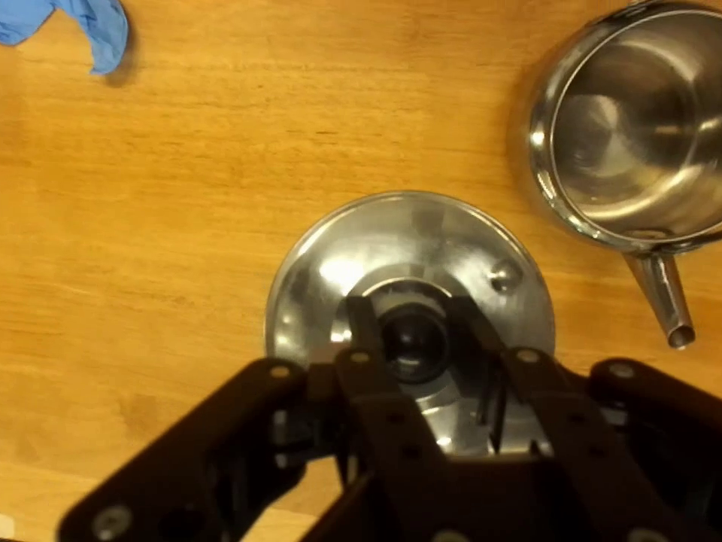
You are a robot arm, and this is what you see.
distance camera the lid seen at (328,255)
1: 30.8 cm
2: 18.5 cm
2
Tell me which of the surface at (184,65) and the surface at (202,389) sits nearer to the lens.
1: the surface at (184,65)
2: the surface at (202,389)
1
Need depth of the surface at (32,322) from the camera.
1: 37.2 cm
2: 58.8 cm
1
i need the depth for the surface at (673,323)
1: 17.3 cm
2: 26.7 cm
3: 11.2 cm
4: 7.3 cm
2
